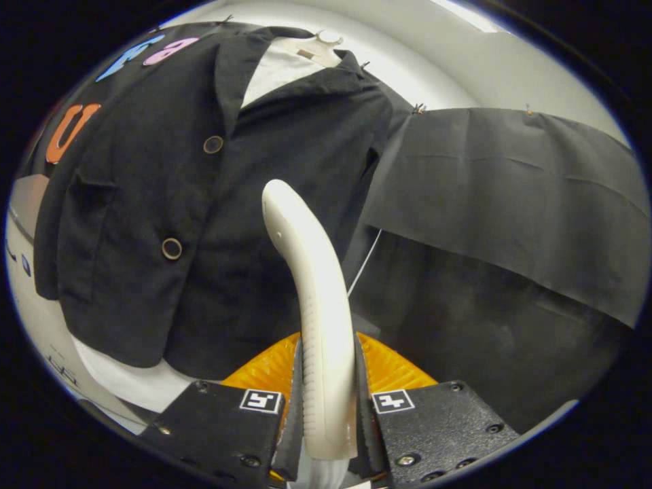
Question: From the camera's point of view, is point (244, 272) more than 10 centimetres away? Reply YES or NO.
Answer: YES

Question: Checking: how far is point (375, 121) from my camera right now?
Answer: roughly 30.2 centimetres

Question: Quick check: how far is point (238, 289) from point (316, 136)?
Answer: roughly 24.2 centimetres

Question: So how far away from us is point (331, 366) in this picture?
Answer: roughly 9.2 centimetres

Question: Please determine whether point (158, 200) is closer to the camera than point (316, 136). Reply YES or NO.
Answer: YES

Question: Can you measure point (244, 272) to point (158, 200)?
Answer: roughly 13.7 centimetres

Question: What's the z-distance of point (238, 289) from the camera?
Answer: roughly 23.8 centimetres

